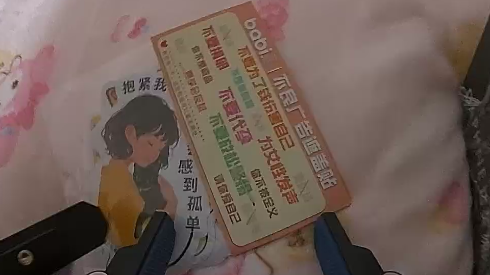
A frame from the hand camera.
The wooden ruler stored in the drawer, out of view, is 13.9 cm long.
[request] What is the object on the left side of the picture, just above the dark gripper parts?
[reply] It is a clear-edged sticker or card showing an illustrated girl with short dark hair.
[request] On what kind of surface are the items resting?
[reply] Soft pink patterned fabric
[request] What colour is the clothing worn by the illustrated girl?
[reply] Yellow-orange
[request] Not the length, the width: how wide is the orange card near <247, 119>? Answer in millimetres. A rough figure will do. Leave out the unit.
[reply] 50
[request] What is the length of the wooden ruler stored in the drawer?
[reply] 13.9 cm
